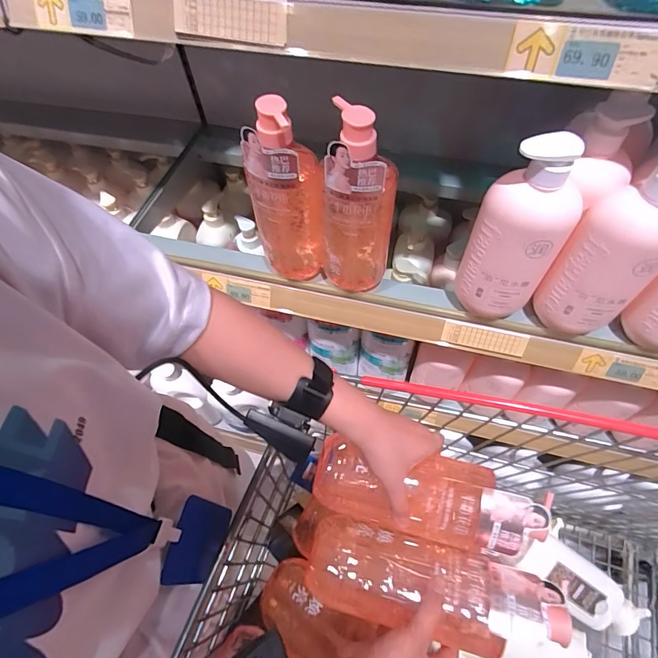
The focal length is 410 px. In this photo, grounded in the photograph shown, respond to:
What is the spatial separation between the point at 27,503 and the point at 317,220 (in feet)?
1.350

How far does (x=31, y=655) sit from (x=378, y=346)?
1.875 ft

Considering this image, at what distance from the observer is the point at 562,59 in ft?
1.095

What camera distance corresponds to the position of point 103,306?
0.866 ft

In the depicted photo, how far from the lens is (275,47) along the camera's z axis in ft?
1.227

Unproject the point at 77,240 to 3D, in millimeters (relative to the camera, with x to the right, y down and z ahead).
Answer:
(-155, -55, 252)

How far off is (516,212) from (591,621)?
1.934 ft

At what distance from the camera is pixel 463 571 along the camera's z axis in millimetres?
386

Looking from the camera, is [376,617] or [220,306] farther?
[376,617]

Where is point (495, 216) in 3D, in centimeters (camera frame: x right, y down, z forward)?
(17.0, -11.4, 41.7)

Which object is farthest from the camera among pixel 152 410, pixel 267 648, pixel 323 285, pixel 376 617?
pixel 323 285

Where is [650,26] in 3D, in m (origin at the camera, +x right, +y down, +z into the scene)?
(0.246, -0.231, 0.313)

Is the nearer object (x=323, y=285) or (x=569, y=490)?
(x=323, y=285)

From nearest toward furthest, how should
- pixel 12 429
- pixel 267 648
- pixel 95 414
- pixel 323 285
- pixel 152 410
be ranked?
1. pixel 12 429
2. pixel 95 414
3. pixel 152 410
4. pixel 267 648
5. pixel 323 285

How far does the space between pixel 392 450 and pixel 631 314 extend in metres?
0.353

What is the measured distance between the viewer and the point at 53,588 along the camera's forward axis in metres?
0.198

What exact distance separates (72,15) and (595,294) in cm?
62.3

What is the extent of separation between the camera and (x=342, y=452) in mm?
457

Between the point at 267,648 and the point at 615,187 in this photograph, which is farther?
the point at 615,187

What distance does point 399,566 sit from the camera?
1.325ft

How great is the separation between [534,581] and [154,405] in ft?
1.236

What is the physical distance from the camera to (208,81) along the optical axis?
2.495ft

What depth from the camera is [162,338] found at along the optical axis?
31.3cm
